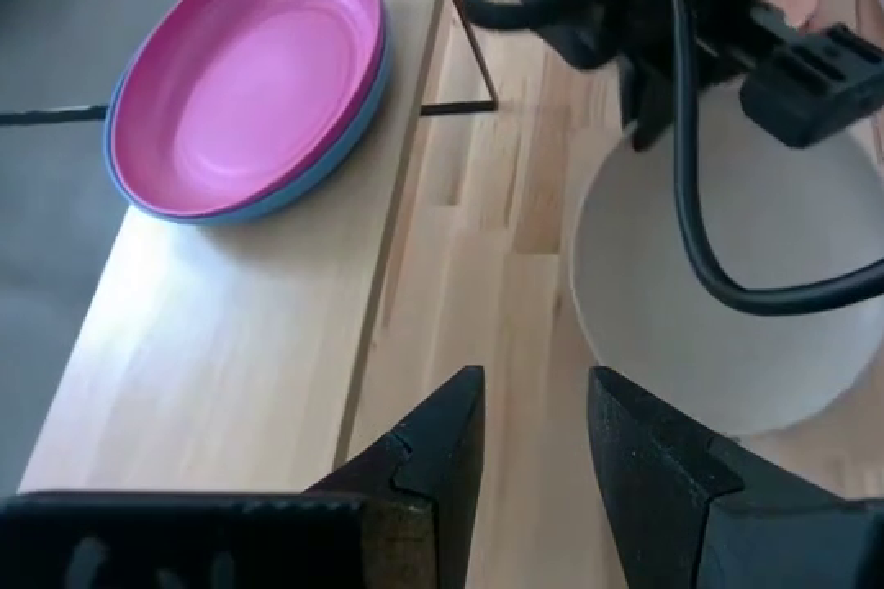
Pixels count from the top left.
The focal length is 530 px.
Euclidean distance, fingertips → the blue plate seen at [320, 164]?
Approx. 22.5 cm.
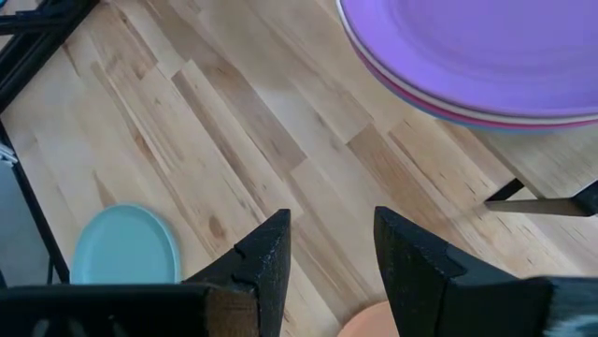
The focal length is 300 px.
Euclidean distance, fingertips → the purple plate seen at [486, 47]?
Approx. 12.6 cm.
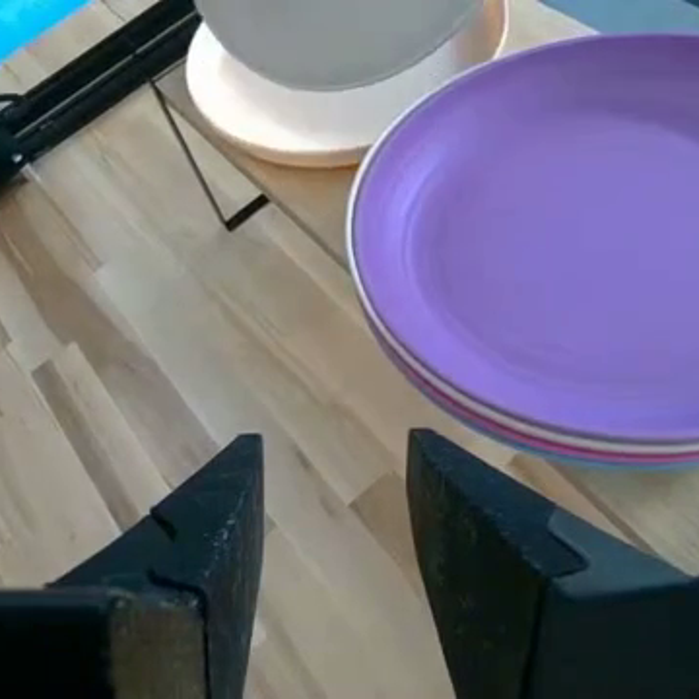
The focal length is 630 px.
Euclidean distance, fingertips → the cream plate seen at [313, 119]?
Approx. 30.3 cm.
